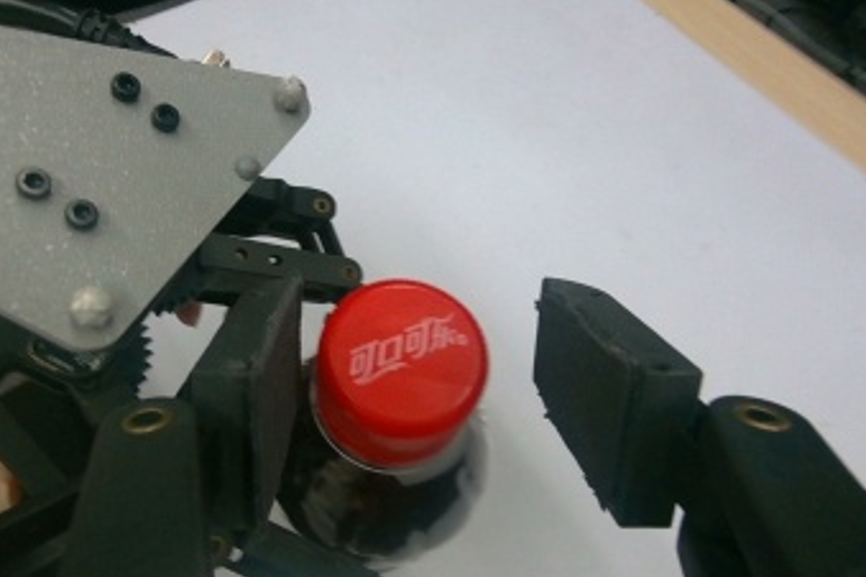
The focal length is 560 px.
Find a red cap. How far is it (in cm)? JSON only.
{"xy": [402, 366], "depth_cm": 8.6}
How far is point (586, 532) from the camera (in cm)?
26.8
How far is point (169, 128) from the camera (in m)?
0.07
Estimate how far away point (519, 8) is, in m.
0.44
